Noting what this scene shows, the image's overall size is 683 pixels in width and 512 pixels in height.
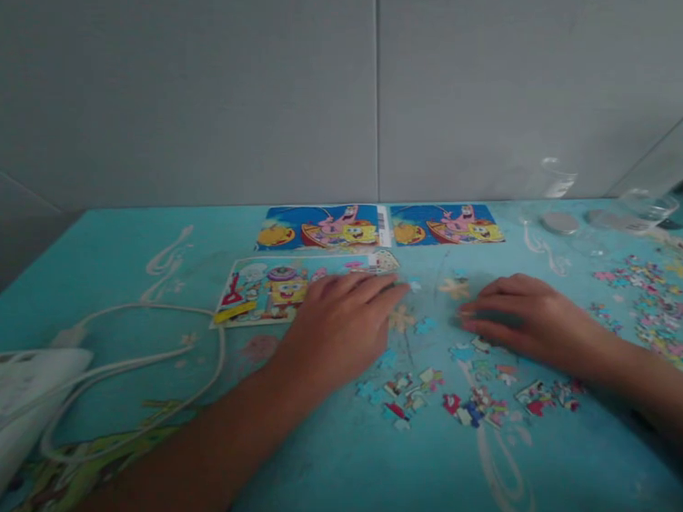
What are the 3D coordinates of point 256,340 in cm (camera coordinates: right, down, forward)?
(-7.3, 10.2, 30.1)

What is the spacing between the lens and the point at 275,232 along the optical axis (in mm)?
396

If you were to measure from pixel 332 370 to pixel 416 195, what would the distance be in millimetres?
313

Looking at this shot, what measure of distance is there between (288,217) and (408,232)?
0.542ft

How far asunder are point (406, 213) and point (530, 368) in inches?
11.17

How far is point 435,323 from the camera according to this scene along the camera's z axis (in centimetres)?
28.2

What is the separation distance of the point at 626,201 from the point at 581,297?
0.156 metres

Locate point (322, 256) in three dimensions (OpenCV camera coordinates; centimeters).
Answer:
(-2.0, -0.1, 36.0)

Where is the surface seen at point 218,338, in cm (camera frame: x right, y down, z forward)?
(-10.6, 9.9, 30.7)

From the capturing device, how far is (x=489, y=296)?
0.248m

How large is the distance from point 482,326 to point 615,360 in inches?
4.05

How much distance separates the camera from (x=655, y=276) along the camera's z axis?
0.279 meters

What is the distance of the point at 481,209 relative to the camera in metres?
0.390

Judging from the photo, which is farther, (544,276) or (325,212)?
(325,212)

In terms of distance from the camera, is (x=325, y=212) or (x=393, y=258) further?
(x=325, y=212)

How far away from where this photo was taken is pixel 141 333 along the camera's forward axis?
0.324m

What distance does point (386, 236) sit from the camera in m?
0.371

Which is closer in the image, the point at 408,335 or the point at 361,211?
the point at 408,335

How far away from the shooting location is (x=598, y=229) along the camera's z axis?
0.337 m

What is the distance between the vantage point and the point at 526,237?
1.134ft

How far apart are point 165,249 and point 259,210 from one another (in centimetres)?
11.8
